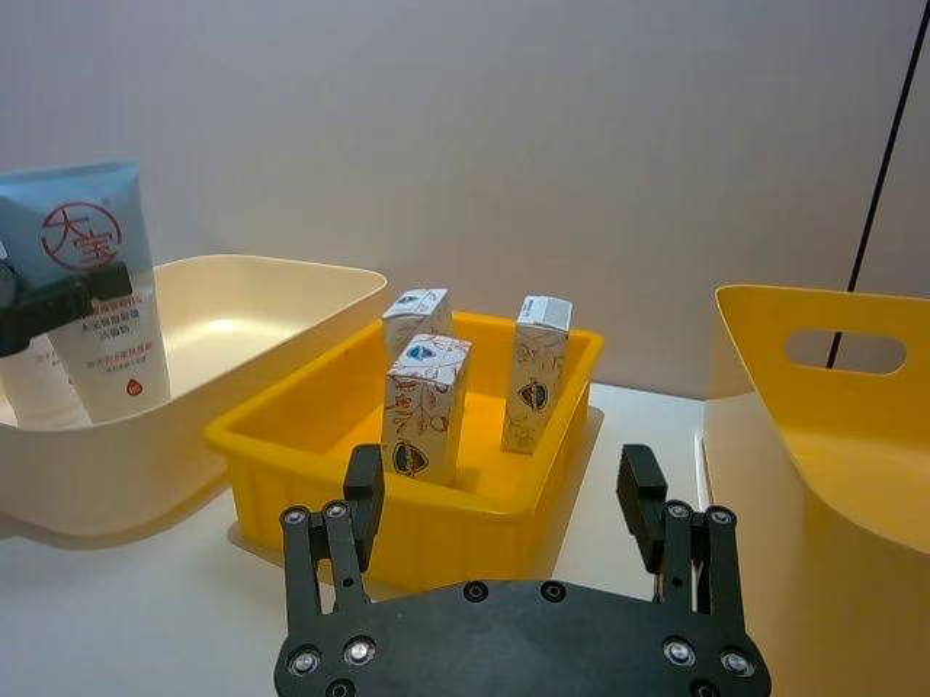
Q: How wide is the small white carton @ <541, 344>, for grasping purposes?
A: 1.3 inches.
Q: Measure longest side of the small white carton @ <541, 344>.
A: 4.4 inches.
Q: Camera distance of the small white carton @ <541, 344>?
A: 14.6 inches.
